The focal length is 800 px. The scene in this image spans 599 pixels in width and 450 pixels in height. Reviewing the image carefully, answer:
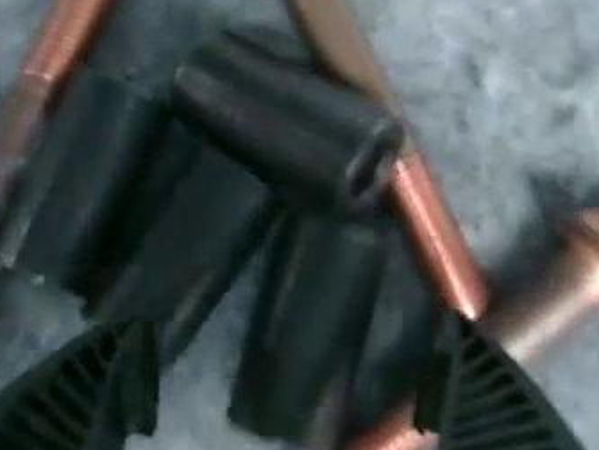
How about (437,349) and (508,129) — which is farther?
(508,129)

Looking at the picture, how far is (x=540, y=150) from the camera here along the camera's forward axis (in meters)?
0.138

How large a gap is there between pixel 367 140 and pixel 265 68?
0.020 meters

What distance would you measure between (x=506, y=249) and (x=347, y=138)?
0.037 meters

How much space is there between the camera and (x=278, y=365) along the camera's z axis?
123 millimetres

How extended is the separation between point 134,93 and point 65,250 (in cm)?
2.7

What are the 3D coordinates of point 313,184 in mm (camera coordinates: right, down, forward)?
(2, -6, 119)

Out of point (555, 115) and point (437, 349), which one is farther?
point (555, 115)

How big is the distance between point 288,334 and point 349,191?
24 mm

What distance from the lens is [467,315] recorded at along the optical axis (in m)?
0.132

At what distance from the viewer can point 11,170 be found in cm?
12.6

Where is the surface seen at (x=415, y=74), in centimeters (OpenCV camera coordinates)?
(2.0, -2.6, 13.9)

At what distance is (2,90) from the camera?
5.37 inches

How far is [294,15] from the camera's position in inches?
5.16

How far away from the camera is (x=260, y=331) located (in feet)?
0.413

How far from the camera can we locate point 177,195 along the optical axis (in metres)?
0.124

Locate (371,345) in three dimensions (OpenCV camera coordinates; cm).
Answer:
(1.2, 2.0, 13.6)

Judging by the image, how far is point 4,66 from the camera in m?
0.137

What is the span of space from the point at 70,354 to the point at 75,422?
1.1 cm

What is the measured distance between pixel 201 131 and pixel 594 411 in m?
0.077
